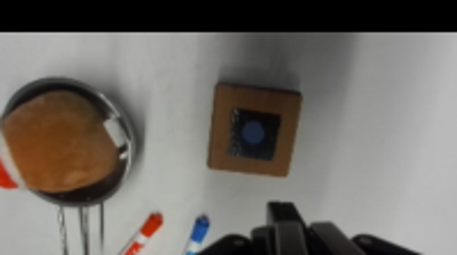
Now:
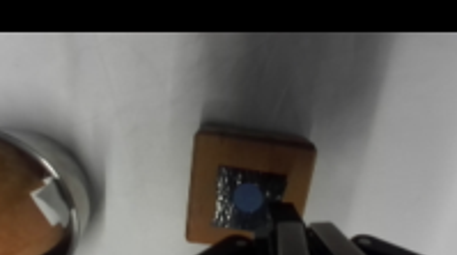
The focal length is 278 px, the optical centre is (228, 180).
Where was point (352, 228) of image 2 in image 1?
[333, 164]
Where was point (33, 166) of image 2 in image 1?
[99, 110]
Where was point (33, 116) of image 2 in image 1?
[93, 77]
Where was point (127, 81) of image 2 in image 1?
[164, 50]
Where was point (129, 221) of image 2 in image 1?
[163, 160]
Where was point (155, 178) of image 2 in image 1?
[182, 125]
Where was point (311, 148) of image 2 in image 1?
[298, 94]
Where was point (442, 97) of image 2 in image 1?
[396, 60]
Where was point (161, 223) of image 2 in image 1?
[187, 162]
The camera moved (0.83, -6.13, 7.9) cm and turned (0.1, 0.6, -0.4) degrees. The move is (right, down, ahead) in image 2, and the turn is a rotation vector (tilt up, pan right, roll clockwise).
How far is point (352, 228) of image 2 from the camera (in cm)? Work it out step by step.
Match in image 1: (333, 164)
Lens distortion: small
Without the rotation = (333, 164) rotated by (-0.1, -0.6, 0.4) degrees = (330, 165)
Parallax in y = 165 - 228 = -63 px
Pixels from centre = 165 - 180 = -15 px
Depth = (focal length × move down - pixels from centre × move ahead) / parallax = (278 × (-6.13) - (-15) × 7.9) / (-63) = (-1704.14 - (-118.5)) / (-63) = -1585.64 / (-63) = 25.2 cm
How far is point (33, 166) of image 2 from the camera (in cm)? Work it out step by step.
Match in image 1: (99, 110)
Lens distortion: small
Without the rotation = (99, 110) rotated by (-0.1, -0.6, 0.4) degrees = (96, 109)
Parallax in x = 96 - 33 = 63 px
Pixels from centre = 96 - 228 = -132 px
Depth = (focal length × move right - pixels from centre × move ahead) / parallax = (278 × 0.83 - (-132) × 7.9) / 63 = (230.74 - (-1042.8)) / 63 = 1273.54 / 63 = 20.2 cm
